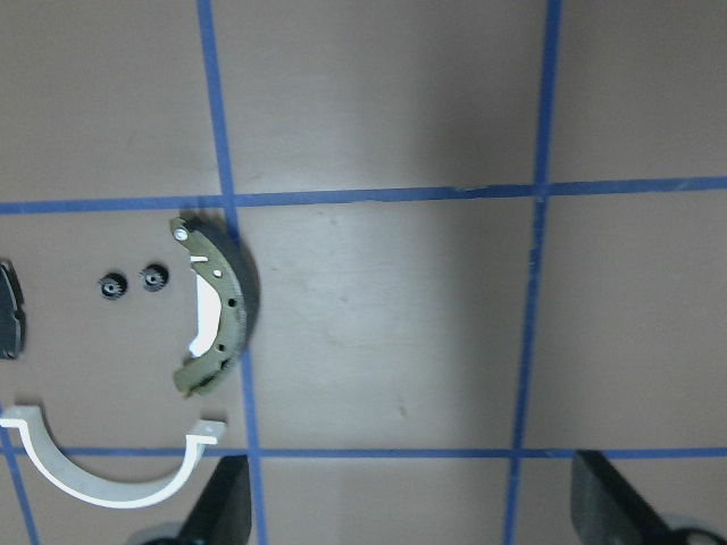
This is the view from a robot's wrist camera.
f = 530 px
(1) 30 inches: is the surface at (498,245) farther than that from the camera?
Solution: nope
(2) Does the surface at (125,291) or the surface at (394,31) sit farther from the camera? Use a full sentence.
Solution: For the surface at (125,291) versus the surface at (394,31), the deeper object is the surface at (125,291).
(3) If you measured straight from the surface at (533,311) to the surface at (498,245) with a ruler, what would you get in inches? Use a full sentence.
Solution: A straight line from the surface at (533,311) to the surface at (498,245) would be 2.7 inches long.
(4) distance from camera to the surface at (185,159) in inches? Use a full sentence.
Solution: The camera depth at the surface at (185,159) is 17.5 inches.
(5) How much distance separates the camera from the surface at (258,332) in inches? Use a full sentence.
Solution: From the viewpoint of this photo, the surface at (258,332) is 19.3 inches away.
